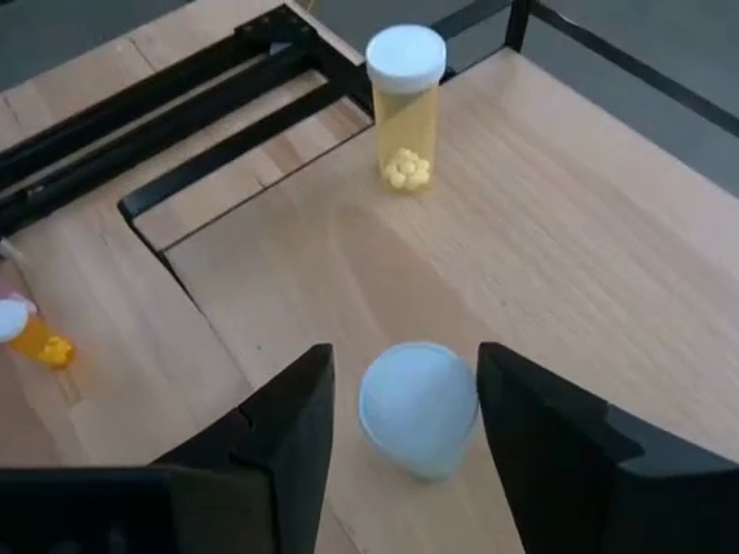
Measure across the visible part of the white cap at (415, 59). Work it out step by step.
Real size ≈ 2.6 cm
Edges: (367, 59), (445, 59)
Size in the image = 445 - 367 = 78 px
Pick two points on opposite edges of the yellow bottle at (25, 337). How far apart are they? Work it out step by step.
Real size ≈ 2.6 cm
Edges: (19, 352), (35, 315)
Size in the image = √((35 - 19)² + (352 - 315)²) = 40 px
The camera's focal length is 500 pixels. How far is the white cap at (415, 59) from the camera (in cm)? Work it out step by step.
Depth = focal length · real size / size in the image = 500 · 2.6 / 78 = 16.7 cm
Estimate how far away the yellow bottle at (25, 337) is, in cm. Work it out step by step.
Depth = focal length · real size / size in the image = 500 · 2.6 / 40 = 32.5 cm
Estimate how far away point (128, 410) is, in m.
0.328
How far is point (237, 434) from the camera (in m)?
0.065
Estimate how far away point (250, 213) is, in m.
0.213
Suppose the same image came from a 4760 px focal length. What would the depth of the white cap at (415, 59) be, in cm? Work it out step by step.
Depth = focal length · real size / size in the image = 4760 · 2.6 / 78 = 158.7 cm
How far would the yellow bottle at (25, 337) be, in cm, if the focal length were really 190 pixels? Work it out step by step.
Depth = focal length · real size / size in the image = 190 · 2.6 / 40 = 12.3 cm
